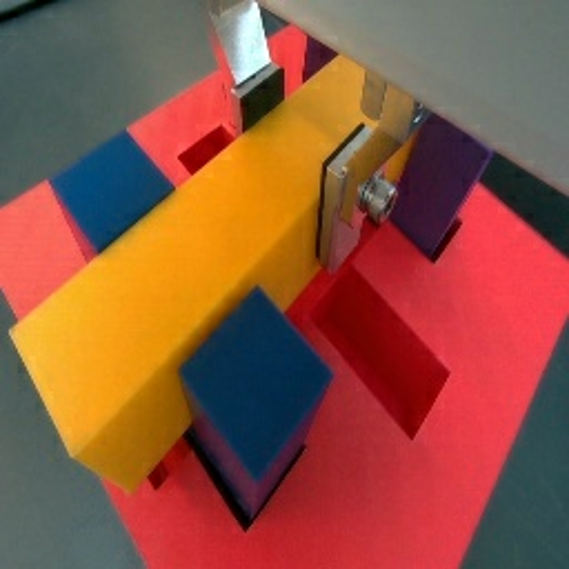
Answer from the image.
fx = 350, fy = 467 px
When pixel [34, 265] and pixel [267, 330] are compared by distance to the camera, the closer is pixel [267, 330].
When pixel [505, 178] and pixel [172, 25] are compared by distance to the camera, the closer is pixel [505, 178].
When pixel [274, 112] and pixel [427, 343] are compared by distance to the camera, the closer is pixel [274, 112].
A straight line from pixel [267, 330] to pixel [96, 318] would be 4.7 cm long.
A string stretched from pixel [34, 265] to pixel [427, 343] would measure 18.8 cm.
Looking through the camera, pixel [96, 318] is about 9.3 cm away.
